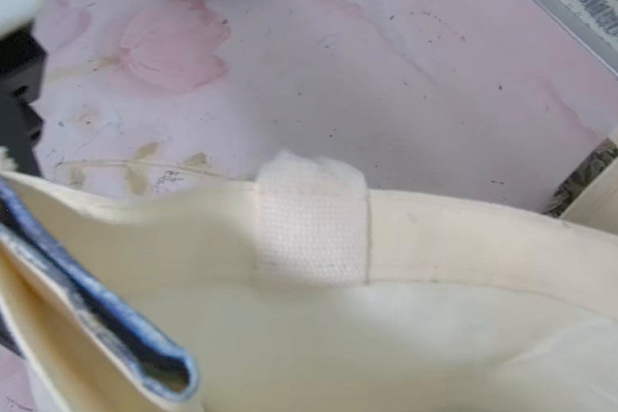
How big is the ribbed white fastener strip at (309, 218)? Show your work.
Real span ≈ 3.6 cm
Edge pixels: (258, 218), (368, 218)
Span in pixels = 368 - 258 = 110 px
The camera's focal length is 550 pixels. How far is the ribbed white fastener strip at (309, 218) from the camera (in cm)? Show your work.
Depth = focal length · real span / span in pixels = 550 · 3.6 / 110 = 18.0 cm
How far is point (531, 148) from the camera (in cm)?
50.4
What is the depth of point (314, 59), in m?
0.528
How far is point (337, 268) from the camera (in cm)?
18.1
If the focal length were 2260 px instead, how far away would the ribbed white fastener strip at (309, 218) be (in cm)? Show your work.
Depth = focal length · real span / span in pixels = 2260 · 3.6 / 110 = 74.0 cm
